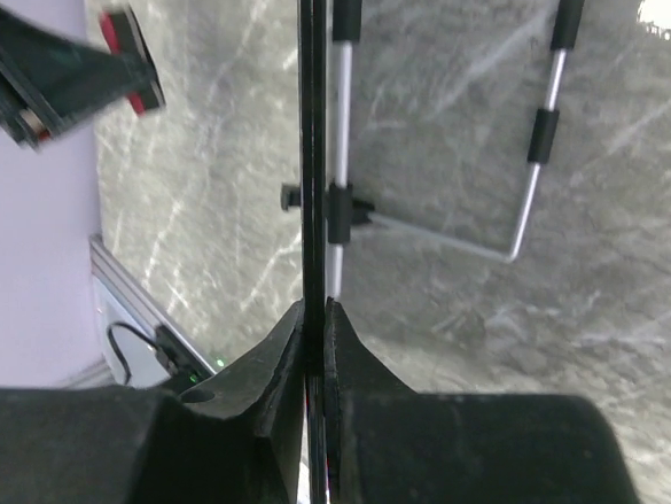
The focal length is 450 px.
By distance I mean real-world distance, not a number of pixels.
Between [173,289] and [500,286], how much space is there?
417 millimetres

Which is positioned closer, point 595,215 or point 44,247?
point 595,215

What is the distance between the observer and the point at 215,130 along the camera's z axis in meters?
0.399

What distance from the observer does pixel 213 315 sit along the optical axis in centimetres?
50.9

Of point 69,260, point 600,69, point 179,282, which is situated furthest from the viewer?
point 69,260

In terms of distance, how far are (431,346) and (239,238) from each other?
0.687 feet

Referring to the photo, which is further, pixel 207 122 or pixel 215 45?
pixel 207 122

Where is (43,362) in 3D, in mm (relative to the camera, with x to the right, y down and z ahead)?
(-495, 186, 752)

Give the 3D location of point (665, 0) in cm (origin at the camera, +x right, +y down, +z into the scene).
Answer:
(13.2, -10.1, 18.0)

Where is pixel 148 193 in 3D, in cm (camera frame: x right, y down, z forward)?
(-21.7, -6.8, 52.1)

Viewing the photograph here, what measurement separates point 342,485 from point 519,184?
9.38 inches

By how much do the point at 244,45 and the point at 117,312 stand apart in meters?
0.519

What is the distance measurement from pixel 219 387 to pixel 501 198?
0.695 feet

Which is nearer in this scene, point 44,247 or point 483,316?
point 483,316

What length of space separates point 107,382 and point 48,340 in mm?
142

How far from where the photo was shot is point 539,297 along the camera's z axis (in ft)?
0.828

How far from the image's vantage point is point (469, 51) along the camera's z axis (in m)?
0.235

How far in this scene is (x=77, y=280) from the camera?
2.335ft

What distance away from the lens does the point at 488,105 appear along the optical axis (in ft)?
0.782

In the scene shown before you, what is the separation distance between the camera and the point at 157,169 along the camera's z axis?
48.8 centimetres

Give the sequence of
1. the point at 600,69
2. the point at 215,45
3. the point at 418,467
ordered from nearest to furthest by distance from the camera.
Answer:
the point at 418,467 < the point at 600,69 < the point at 215,45

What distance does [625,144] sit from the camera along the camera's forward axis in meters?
0.203

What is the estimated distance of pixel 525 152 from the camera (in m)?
0.233
